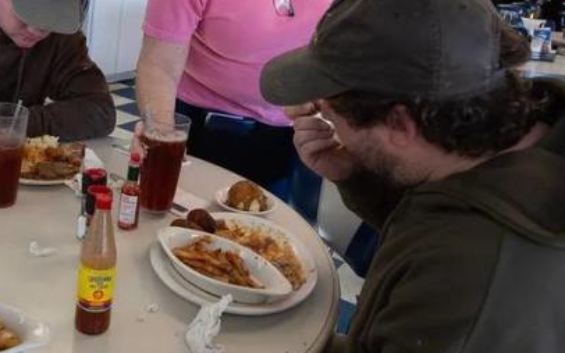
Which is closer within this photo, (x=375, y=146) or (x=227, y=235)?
(x=375, y=146)

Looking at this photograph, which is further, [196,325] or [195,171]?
[195,171]

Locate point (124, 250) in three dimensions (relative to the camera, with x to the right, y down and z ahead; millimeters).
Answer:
(-314, 139, 1216)

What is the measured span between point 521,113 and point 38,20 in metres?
1.22

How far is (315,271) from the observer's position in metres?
1.22

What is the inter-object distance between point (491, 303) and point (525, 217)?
0.38 ft

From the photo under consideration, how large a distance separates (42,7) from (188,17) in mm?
410

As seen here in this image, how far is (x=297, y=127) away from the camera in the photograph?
1.34 m

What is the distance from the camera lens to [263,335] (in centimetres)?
105

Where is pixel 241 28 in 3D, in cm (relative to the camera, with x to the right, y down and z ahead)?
(-12, -45, 176)

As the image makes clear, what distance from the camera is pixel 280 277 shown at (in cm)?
116

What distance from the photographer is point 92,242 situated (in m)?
0.92

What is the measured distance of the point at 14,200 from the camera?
1298 mm

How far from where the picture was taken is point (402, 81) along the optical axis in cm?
86

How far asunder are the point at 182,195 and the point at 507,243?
2.84ft

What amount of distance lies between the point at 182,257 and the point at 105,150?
2.12 ft

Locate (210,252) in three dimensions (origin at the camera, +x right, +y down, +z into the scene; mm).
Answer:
(-140, 139, 1198)

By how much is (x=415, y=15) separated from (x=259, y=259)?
0.58 m

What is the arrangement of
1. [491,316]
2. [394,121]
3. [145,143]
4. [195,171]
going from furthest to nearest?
[195,171] → [145,143] → [394,121] → [491,316]

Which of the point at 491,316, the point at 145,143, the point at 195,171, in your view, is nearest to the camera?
the point at 491,316

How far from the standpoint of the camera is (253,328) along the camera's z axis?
1062 mm

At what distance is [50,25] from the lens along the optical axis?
1.54 m

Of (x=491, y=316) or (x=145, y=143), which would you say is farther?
(x=145, y=143)
